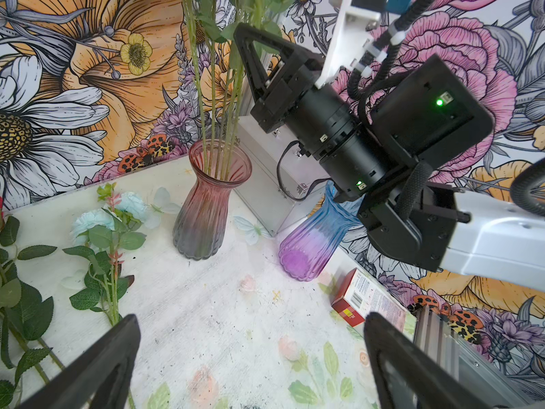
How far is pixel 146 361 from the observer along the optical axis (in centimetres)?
33.2

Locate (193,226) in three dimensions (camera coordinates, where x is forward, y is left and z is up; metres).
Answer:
(0.403, 0.144, -0.037)

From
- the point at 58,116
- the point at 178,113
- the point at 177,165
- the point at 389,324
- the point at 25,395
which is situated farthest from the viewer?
the point at 177,165

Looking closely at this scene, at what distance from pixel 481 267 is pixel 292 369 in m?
0.327

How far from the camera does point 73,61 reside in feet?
1.076

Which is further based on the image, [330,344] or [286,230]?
[286,230]

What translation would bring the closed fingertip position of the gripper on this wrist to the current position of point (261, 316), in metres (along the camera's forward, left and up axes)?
(0.350, 0.016, -0.154)

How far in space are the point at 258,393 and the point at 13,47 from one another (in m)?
0.578

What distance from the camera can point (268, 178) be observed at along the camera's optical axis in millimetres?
541

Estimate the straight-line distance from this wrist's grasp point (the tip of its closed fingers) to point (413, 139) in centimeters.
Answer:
19.1

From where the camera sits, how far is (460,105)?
0.177m

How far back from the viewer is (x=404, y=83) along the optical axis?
0.195 metres

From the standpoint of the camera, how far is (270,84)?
0.225 metres

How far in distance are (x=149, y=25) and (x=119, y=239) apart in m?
0.358

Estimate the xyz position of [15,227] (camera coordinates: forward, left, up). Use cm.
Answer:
(34.8, 42.7, -3.6)

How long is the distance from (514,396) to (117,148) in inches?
41.09

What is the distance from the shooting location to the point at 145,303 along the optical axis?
0.377 m

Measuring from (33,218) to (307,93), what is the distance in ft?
1.677

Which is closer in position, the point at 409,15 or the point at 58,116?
the point at 409,15

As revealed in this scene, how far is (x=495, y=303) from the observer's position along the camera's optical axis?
22.30 inches

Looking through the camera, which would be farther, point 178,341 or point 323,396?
point 323,396

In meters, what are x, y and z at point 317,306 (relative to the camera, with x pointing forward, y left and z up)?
(0.513, -0.096, -0.207)

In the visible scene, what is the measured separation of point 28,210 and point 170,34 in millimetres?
409

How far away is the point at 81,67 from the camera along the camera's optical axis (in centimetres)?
34.1

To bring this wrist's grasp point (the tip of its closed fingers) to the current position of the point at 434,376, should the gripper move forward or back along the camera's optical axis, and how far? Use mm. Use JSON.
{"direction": "back", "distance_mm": 27}

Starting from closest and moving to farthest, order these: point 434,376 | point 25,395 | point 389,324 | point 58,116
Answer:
point 434,376 < point 389,324 < point 25,395 < point 58,116

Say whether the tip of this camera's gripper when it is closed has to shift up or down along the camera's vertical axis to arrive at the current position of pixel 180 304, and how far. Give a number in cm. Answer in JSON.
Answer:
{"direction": "down", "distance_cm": 11.8}
